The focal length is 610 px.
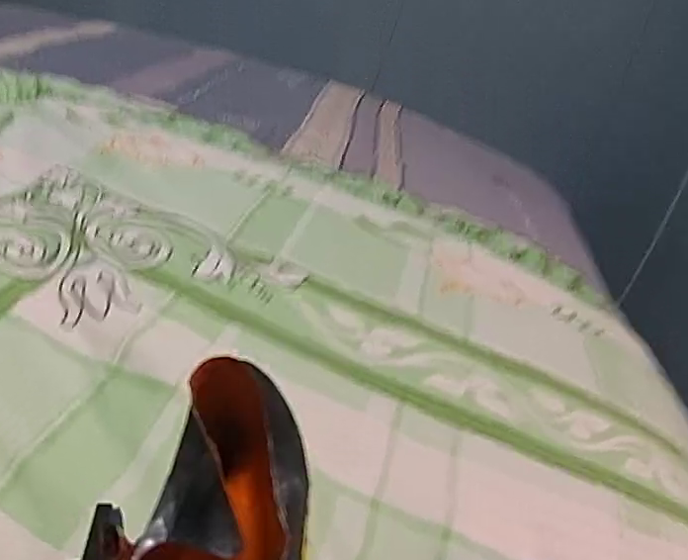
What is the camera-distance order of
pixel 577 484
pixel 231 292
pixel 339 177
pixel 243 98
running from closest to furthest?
pixel 577 484, pixel 231 292, pixel 339 177, pixel 243 98

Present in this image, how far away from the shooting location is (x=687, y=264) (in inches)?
52.74

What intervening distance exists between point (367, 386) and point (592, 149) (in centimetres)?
134.8

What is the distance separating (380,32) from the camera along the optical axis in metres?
1.478

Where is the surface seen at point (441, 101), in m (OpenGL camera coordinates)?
(0.269, 0.460, -1.528)

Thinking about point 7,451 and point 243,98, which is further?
point 243,98

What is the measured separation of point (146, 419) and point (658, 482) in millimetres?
380

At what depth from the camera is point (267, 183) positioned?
624mm

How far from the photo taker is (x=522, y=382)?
461 mm

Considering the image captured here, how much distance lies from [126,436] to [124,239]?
20.3cm

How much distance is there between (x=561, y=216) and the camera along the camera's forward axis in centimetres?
123.2

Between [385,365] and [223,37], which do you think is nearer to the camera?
[385,365]

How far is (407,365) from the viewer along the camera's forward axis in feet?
1.424

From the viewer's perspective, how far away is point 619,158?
1494 millimetres

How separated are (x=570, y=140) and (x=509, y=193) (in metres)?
0.466

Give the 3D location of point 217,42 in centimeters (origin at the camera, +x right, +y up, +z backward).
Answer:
(-30.5, 65.2, -154.4)

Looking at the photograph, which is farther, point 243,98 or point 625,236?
point 625,236

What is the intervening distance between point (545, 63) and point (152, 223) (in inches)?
50.57

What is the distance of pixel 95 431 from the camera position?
0.934ft

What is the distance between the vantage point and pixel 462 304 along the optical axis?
533 mm

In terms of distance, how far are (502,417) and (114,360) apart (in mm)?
267

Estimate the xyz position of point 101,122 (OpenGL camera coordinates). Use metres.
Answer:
(-0.268, 0.190, -0.647)

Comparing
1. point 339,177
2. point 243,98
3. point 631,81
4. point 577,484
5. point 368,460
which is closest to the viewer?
point 368,460
